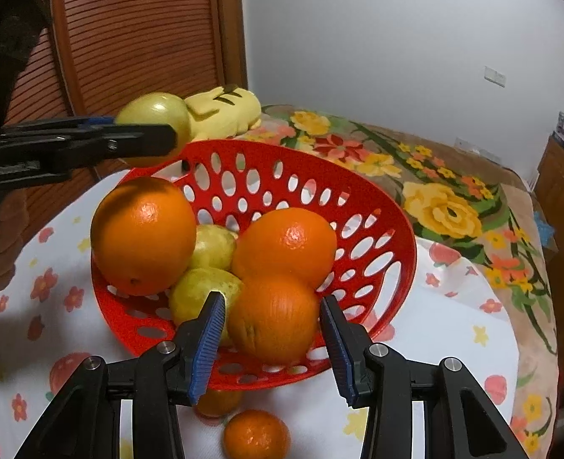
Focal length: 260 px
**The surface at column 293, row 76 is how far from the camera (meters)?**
Approximately 1.85 m

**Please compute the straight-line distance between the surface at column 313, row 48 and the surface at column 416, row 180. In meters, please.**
Approximately 1.43 m

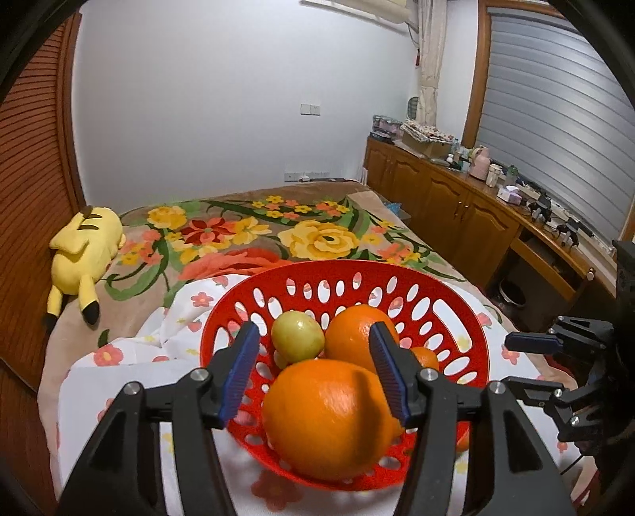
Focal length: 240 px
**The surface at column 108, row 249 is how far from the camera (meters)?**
Approximately 0.63 m

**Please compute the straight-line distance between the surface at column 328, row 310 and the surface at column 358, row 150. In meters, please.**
Approximately 2.15 m

